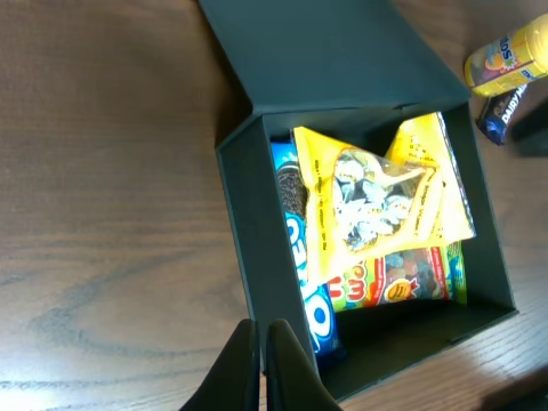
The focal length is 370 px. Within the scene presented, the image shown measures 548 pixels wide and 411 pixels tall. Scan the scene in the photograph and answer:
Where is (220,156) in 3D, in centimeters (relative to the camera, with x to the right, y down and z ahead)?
(-4.1, -3.7, 28.6)

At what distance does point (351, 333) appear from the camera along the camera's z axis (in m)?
0.312

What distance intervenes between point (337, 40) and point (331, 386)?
251mm

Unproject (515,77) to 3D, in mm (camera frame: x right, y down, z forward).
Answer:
(256, -136, 399)

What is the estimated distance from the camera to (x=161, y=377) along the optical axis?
254 millimetres

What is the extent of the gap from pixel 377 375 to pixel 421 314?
0.364ft

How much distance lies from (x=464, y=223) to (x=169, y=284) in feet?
0.798

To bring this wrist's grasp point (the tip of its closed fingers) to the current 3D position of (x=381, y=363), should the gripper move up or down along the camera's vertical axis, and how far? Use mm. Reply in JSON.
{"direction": "down", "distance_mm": 76}

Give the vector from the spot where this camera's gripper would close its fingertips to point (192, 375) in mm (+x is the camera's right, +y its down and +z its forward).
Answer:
(-54, 88, 168)

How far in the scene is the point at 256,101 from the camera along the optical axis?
22.1 cm

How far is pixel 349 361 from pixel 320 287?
5.8 cm

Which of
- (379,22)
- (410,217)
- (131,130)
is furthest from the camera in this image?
(379,22)

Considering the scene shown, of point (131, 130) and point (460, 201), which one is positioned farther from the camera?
point (460, 201)

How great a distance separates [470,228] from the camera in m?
0.315

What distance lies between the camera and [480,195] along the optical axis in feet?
1.038

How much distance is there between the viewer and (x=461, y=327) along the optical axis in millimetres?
290

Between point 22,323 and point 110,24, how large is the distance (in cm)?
21.3

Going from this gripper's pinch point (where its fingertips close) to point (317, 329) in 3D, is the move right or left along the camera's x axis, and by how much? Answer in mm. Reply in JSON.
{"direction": "right", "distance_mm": 35}

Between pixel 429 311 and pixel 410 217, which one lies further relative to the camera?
pixel 429 311

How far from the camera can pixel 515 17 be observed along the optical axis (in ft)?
1.631

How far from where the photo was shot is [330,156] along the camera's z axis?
10.69 inches

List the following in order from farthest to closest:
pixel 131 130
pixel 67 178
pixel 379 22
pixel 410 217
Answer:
1. pixel 379 22
2. pixel 410 217
3. pixel 131 130
4. pixel 67 178

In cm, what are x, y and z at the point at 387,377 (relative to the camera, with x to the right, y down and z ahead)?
(7.3, 11.1, 24.0)

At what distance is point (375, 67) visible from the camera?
286mm

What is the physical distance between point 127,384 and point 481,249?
29.8 cm

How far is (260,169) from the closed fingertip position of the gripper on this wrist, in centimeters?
15.5

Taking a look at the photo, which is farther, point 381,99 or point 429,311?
point 429,311
